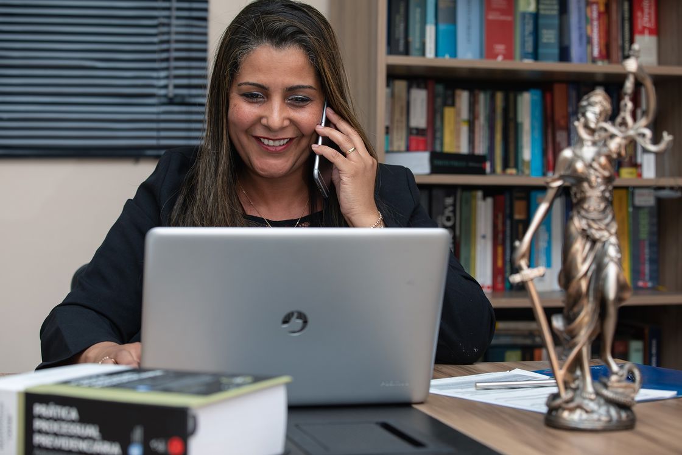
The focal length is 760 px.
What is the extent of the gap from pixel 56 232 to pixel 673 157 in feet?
6.11

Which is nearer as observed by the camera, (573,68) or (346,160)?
(346,160)

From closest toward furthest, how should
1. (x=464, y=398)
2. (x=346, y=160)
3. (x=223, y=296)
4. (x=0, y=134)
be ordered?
(x=223, y=296)
(x=464, y=398)
(x=346, y=160)
(x=0, y=134)

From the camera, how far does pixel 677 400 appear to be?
98 centimetres

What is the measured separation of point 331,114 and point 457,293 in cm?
50

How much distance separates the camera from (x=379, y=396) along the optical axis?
899 mm

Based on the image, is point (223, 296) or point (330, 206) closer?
point (223, 296)

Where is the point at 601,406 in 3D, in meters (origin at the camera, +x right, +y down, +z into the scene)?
(0.27, 0.18, 0.78)

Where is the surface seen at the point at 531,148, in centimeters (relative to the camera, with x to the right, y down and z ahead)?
(57, -24, 228)

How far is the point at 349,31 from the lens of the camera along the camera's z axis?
2271mm

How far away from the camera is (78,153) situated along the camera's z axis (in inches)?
84.5

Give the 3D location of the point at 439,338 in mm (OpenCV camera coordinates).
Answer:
(177, 199, 1369)

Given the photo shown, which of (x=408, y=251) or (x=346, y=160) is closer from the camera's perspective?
(x=408, y=251)

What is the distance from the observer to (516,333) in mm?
2268

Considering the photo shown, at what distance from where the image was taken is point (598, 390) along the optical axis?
78cm

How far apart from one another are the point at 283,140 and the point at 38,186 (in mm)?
907

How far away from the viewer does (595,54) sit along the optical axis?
2268 mm

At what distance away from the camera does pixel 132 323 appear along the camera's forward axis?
1464 millimetres

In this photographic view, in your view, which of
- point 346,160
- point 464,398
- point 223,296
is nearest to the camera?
point 223,296

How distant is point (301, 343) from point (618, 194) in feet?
5.84

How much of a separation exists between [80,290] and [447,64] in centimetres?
118

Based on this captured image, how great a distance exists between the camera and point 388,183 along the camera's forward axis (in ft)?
5.65

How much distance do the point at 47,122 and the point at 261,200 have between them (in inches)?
31.0
